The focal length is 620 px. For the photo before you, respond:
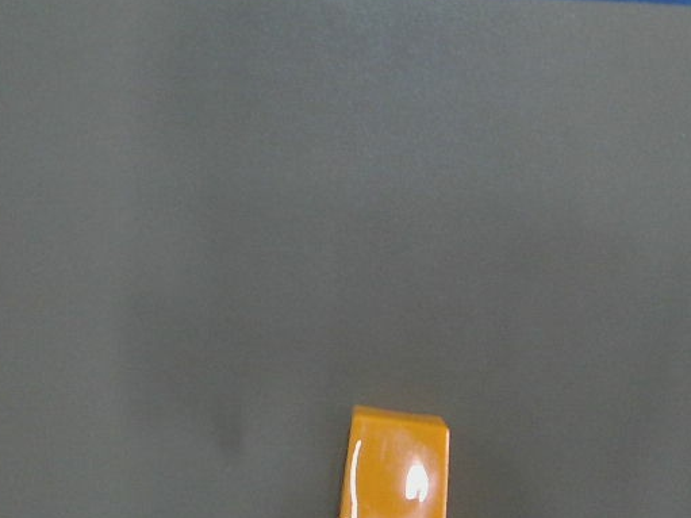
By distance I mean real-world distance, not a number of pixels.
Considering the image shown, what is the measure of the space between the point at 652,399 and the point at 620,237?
0.058 meters

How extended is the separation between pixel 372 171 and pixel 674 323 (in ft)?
0.390

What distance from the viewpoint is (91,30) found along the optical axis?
0.230 m

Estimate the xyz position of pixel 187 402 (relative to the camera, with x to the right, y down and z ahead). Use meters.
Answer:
(-0.055, 0.050, 0.219)

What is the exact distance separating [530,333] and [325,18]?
13.5 cm

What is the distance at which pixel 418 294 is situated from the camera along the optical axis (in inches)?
8.69

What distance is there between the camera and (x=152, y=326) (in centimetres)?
22.1

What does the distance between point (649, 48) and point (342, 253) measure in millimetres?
134

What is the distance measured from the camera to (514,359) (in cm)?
21.9

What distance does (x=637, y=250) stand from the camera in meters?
0.221

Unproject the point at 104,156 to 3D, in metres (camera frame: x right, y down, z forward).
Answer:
(-0.087, -0.037, 0.226)

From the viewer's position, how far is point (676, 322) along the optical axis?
8.61 inches

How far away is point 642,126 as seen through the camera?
0.224 metres

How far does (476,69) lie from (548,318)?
0.305ft

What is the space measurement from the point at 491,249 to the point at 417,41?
8.0 centimetres

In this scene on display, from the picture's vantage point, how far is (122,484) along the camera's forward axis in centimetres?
21.7

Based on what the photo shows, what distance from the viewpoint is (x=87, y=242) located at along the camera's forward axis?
22.4 cm

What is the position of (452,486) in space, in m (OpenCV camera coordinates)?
(0.037, 0.079, 0.216)
